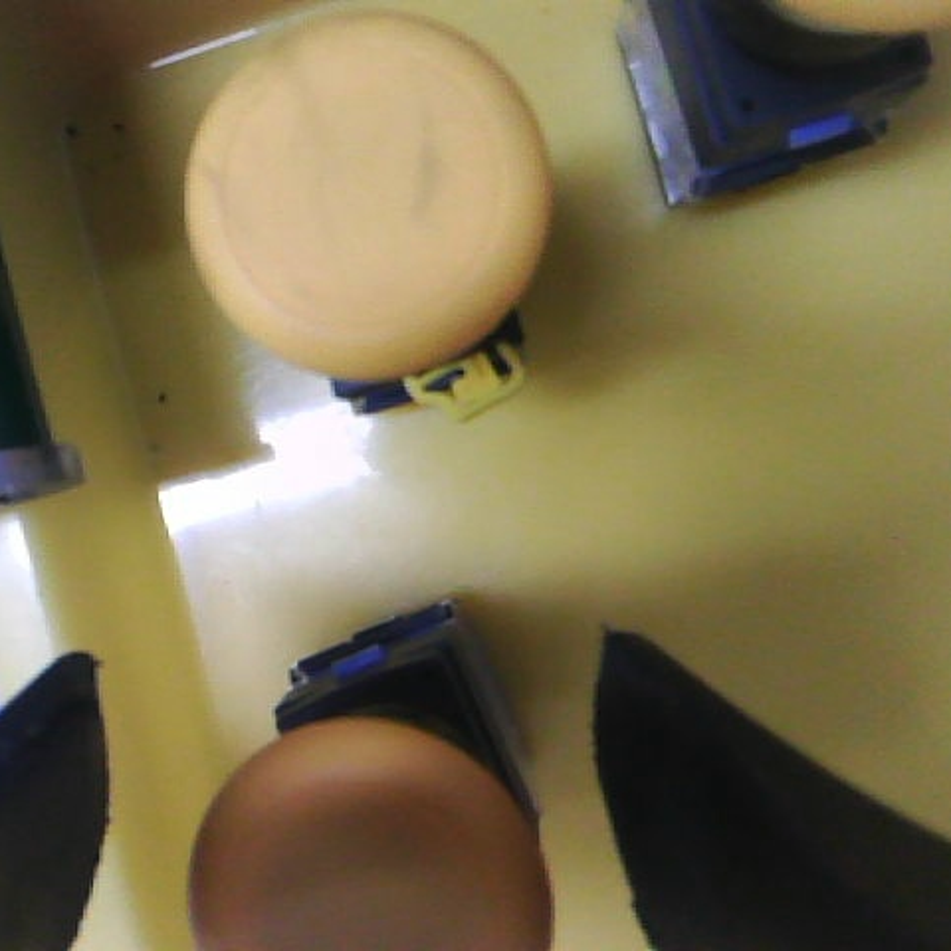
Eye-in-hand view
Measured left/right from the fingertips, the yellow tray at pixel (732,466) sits 2.5 inches right.
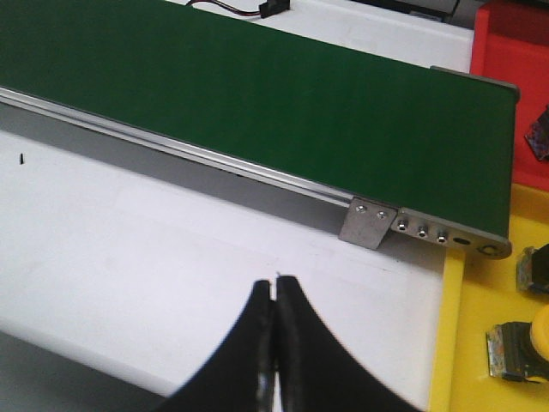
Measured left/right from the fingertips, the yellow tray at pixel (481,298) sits 6.5 inches right.
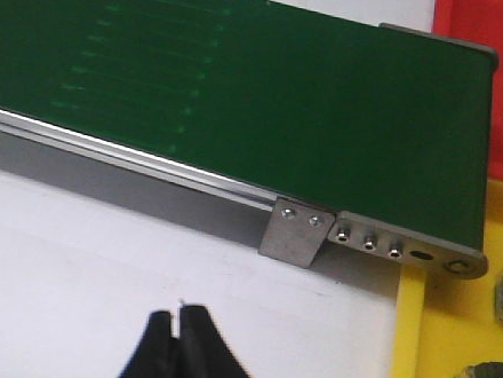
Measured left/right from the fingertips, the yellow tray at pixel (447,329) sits 6.4 inches right.
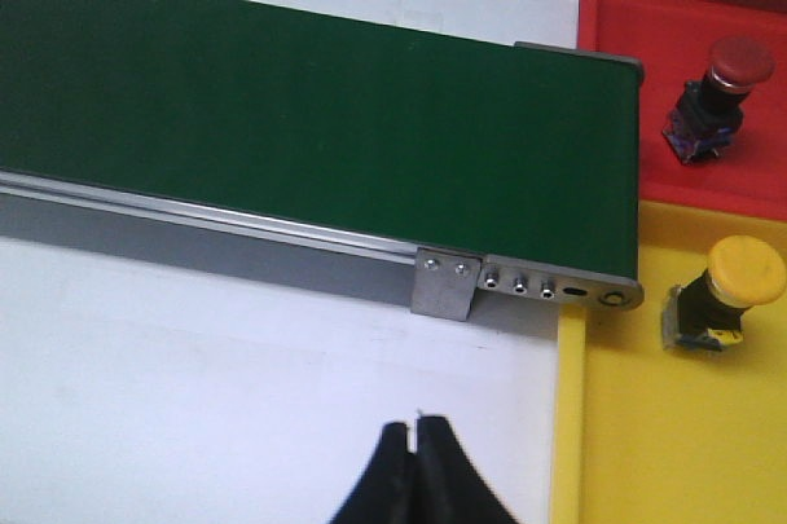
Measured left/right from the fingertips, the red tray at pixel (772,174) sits 9.5 inches right.
